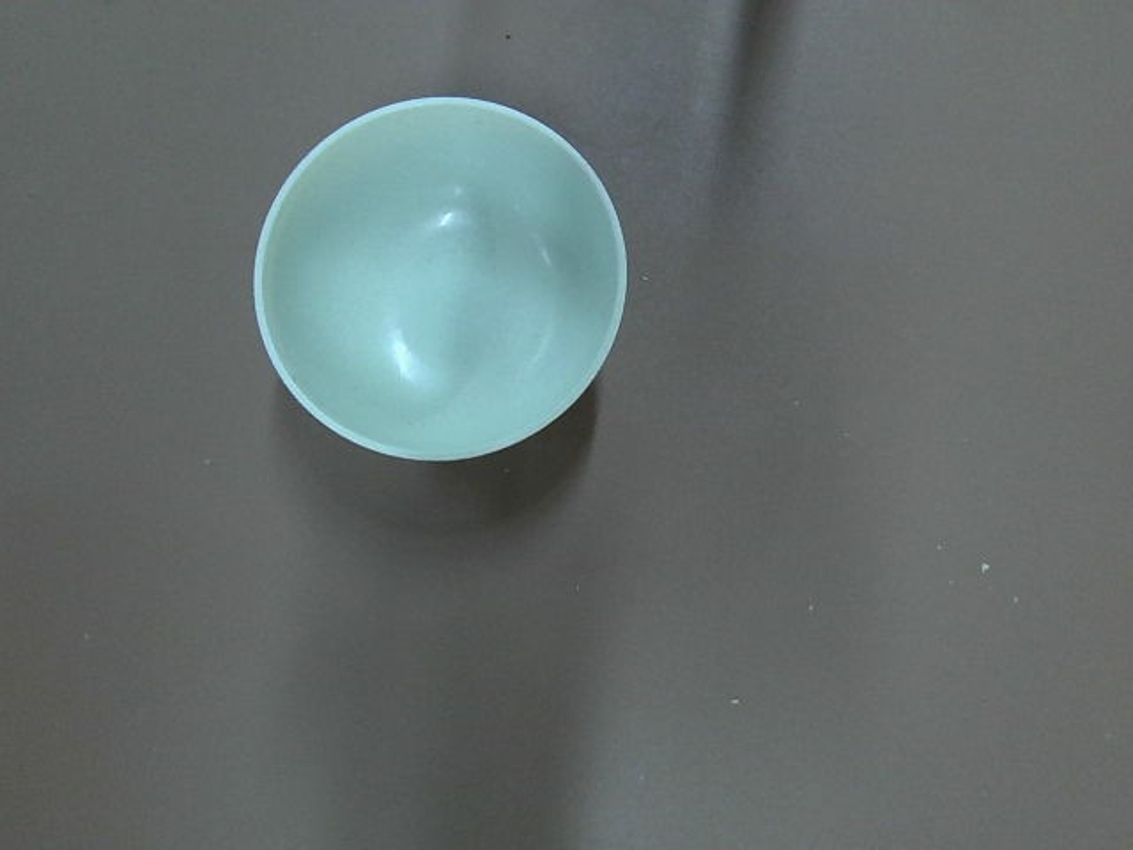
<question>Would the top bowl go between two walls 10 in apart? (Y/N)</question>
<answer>Y</answer>
